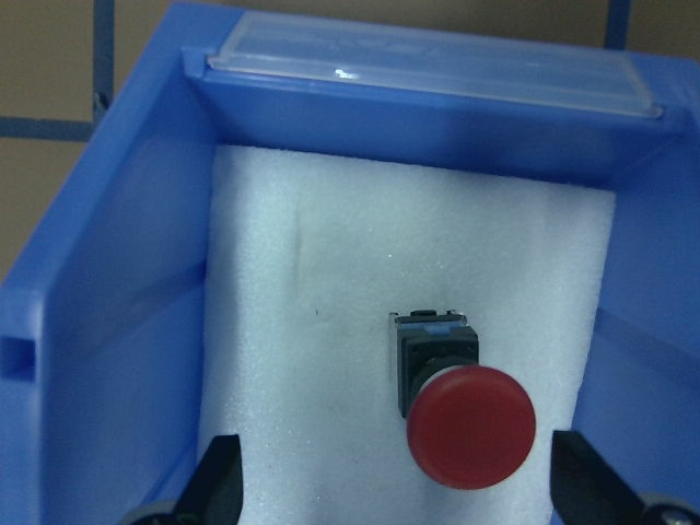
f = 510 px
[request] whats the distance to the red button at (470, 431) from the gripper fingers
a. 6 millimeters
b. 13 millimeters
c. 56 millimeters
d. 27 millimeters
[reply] d
